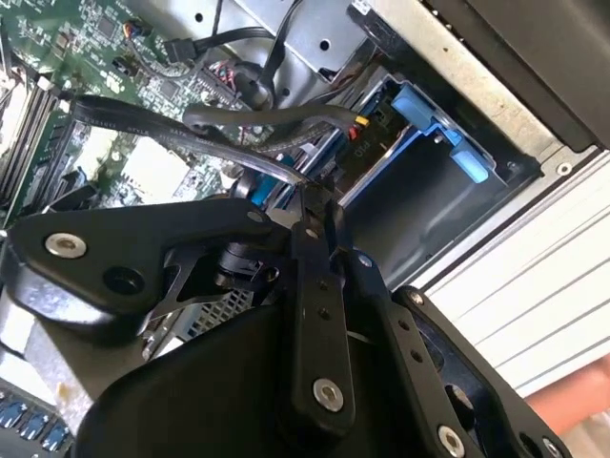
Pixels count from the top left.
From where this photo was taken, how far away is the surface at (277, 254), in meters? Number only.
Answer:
0.108
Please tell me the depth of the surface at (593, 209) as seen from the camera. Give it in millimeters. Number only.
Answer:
308
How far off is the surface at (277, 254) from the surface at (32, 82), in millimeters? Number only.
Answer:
307
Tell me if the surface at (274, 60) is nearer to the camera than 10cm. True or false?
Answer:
False
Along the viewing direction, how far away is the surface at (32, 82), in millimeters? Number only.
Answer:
297
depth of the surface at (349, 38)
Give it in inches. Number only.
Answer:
7.4
